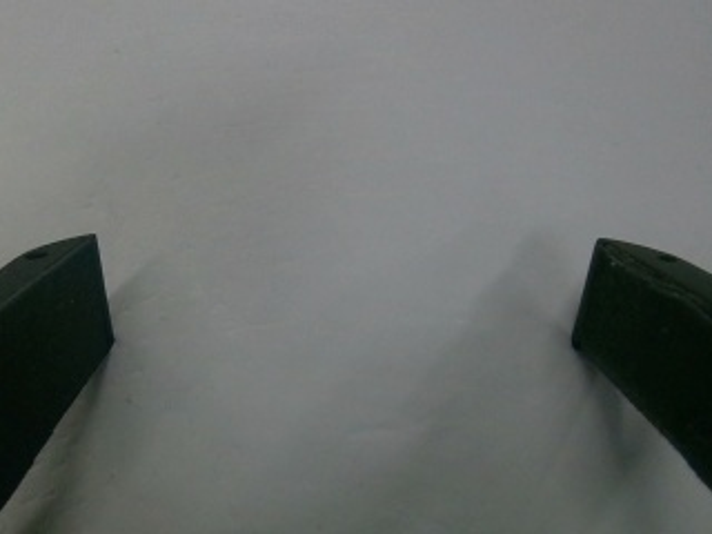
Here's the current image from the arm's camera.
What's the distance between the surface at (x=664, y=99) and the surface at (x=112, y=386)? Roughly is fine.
Roughly 15 centimeters.

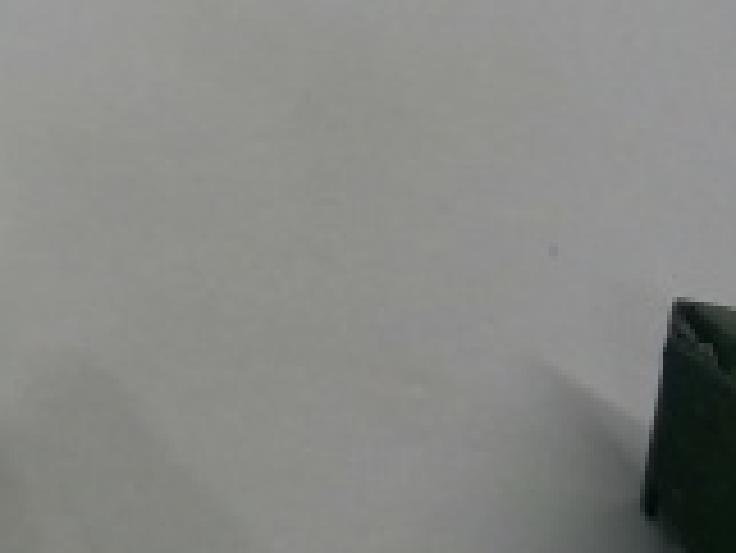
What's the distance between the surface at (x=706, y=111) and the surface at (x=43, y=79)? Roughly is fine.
Roughly 9 centimeters.

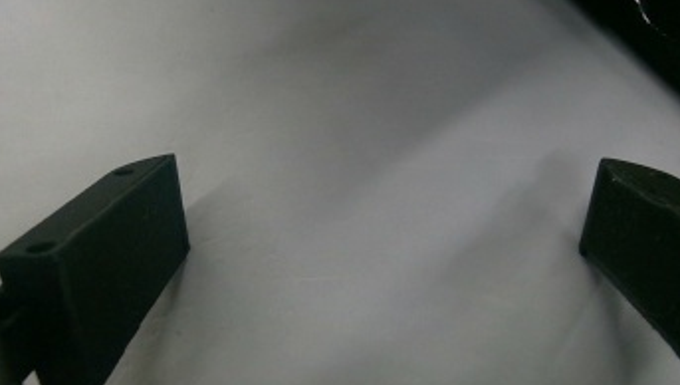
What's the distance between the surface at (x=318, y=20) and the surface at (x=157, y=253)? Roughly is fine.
Roughly 8 centimeters.

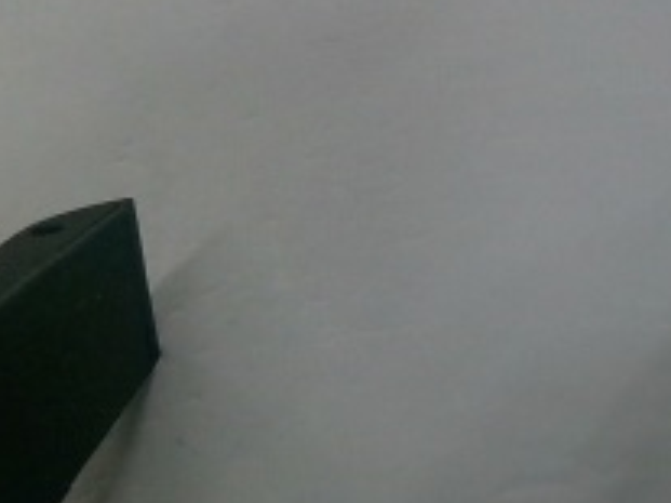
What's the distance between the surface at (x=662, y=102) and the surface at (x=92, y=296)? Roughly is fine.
Roughly 9 centimeters.

